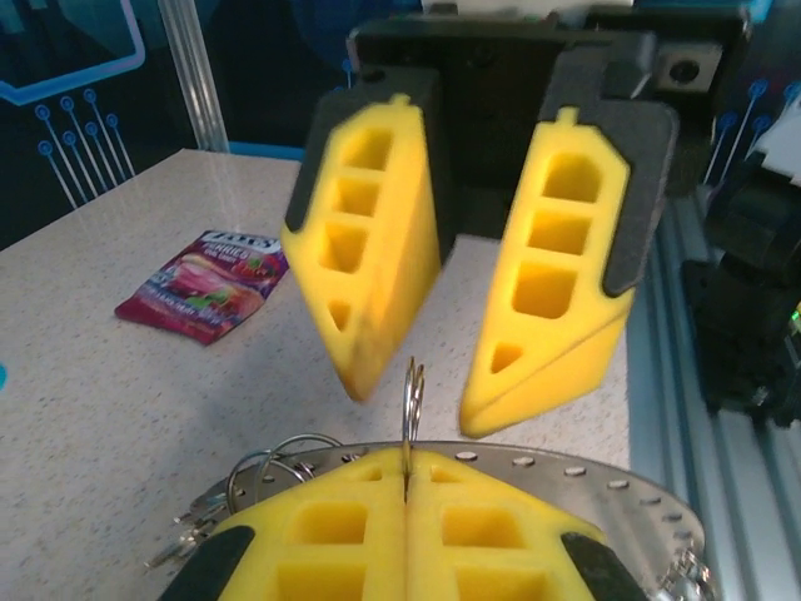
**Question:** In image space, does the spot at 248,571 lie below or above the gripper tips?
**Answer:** The spot at 248,571 appears below the gripper tips in the image.

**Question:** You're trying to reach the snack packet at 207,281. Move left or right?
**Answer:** Confirmed: left.

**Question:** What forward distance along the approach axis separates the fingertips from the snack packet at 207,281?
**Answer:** 0.356m or so.

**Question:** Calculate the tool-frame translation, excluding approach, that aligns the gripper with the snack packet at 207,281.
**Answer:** You'd move 0.195m left and 0.125m down.

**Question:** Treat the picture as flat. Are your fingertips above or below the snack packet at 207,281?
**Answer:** The fingertips appear below the snack packet at 207,281 in the picture.

